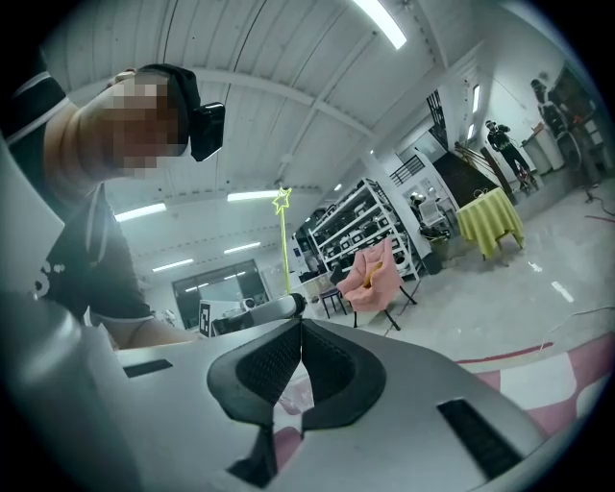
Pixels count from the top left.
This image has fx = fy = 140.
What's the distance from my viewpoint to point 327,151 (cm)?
258.8
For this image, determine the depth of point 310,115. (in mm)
1643
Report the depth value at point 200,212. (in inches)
102.3
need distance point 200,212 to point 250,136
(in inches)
74.4
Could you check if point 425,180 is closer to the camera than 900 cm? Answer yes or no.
Yes
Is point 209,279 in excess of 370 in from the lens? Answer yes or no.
No
